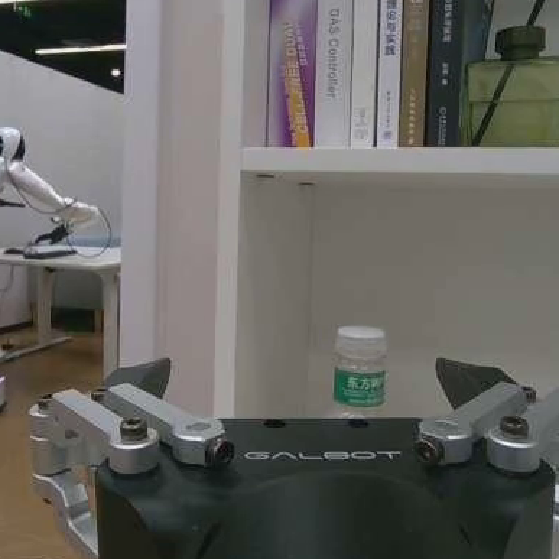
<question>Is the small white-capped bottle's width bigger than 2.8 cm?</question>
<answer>Yep</answer>
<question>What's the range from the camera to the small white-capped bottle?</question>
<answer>43.5 cm or so.</answer>
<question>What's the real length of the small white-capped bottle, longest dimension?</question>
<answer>6.2 cm, roughly.</answer>
